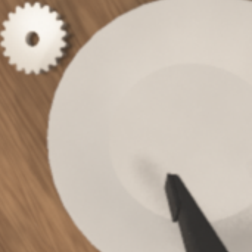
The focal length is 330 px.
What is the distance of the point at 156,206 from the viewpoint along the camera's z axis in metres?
0.268

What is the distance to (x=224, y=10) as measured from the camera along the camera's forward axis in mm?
220

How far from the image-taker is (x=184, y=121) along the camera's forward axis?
0.826 feet

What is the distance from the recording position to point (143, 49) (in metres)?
0.239

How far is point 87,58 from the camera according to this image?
0.239 m
